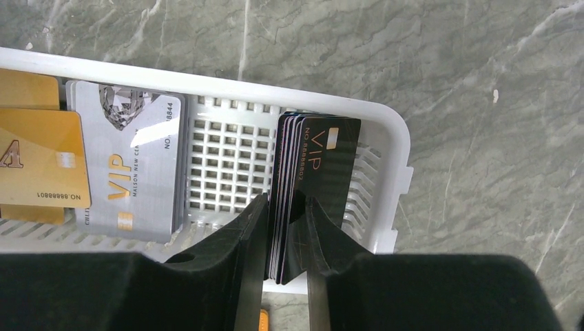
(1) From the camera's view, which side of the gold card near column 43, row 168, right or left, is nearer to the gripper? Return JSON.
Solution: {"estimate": "right"}
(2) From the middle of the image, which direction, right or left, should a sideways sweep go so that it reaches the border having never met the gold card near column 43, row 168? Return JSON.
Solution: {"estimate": "right"}
